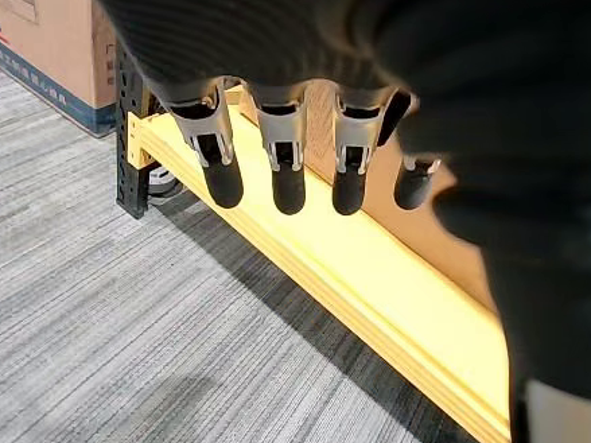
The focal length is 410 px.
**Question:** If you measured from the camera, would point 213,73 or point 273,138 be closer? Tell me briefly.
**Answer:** That's point 213,73.

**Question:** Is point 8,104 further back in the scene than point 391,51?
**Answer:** Yes.

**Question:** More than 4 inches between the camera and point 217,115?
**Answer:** Yes.

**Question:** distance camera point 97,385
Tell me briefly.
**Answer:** 19.3 inches or so.

